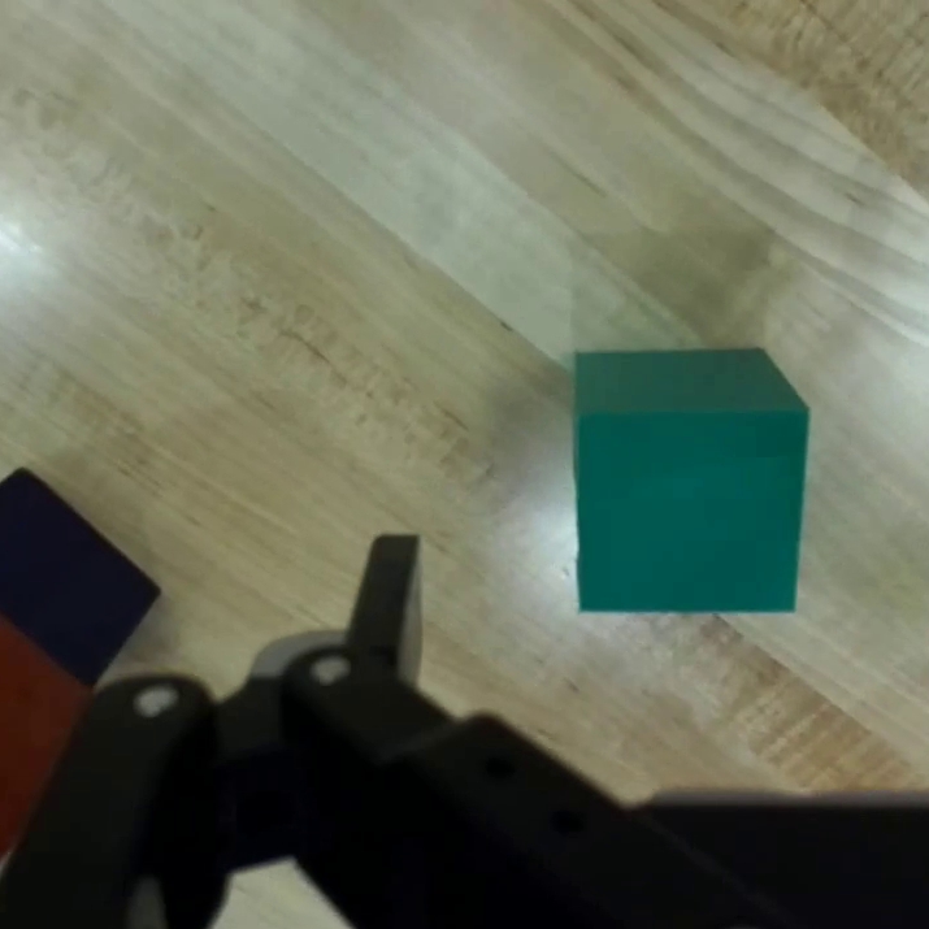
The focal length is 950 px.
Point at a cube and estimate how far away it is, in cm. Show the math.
Position in the image: (687, 507)
Endpoints: (574, 481), (804, 481)
Size in the image = 804 - 574 = 230 px
Physical size: about 4.4 cm
Distance from the camera = focal length * physical size / size in the image = 950 * 4.4 / 230 = 18.2 cm
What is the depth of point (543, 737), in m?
0.271
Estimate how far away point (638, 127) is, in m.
0.201
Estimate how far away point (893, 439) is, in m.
0.225
